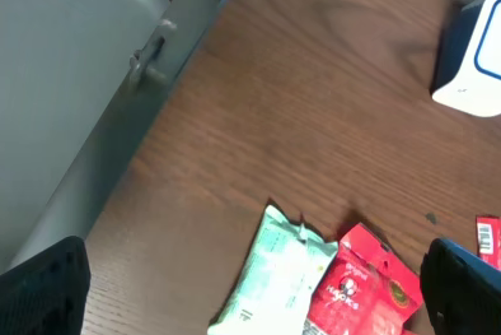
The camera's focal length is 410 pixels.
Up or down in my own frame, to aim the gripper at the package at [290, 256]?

Down

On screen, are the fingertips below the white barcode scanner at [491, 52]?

Yes

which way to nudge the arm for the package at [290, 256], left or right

Right

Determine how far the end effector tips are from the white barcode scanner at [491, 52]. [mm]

447 mm

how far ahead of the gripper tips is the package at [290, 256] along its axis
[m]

0.227 m

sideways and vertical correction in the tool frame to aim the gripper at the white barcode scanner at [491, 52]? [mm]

Right: 259 mm, then down: 63 mm

